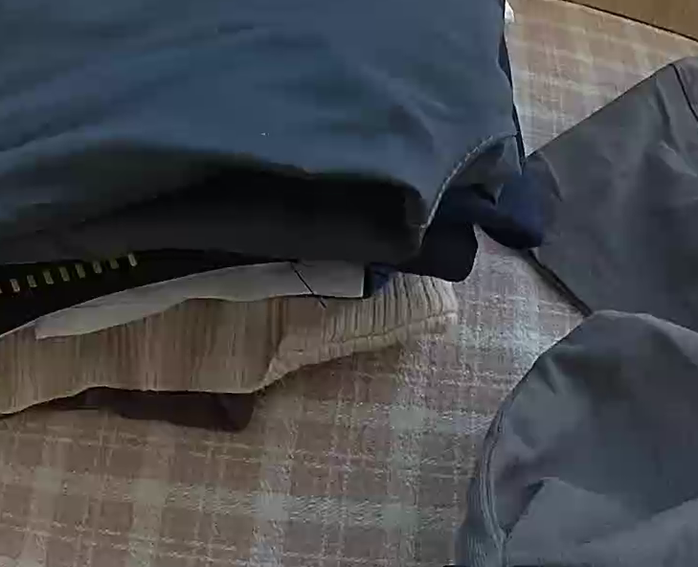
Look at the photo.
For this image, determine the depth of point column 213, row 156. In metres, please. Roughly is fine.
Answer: around 0.12 m
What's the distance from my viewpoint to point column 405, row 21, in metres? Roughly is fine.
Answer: around 0.14 m
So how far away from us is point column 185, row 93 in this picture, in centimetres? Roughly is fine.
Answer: around 13 cm
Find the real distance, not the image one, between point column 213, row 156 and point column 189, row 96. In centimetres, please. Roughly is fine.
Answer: around 2 cm
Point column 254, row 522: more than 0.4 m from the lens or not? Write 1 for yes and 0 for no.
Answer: 0
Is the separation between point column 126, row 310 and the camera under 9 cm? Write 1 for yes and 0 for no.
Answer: 0
